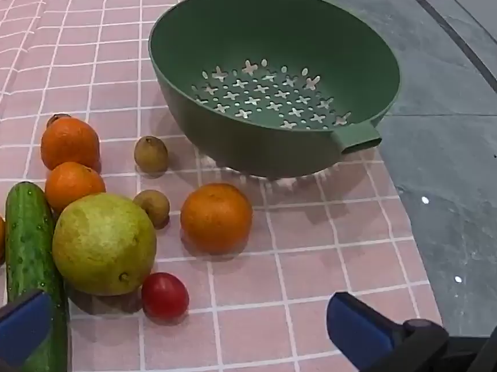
Viewing this photo the right way up, on which side of the small red tomato near (x=164, y=294) does the cucumber appear: left or right?
A. right
B. left
=> B
Scanning the image column by column from right to left, which do you reach first, the large yellow-green pear-like fruit near (x=104, y=243) or the empty green colander?
A. the empty green colander
B. the large yellow-green pear-like fruit
=> A
Moving from the empty green colander to the cucumber, does the horizontal pixel coordinate increase?
A. yes
B. no
=> B
Is a right pan the correct fix for the large yellow-green pear-like fruit near (x=104, y=243) being off-centre?
A. yes
B. no
=> B
If you crop this photo from the top edge downward, is the empty green colander the last of the two to be cut away, compared with the cucumber?
A. no
B. yes
=> A
Measuring sideways from the small red tomato near (x=164, y=294), which edge of the frame, left or right, could a ruler reach in the shortest distance?
A. right
B. left
=> B
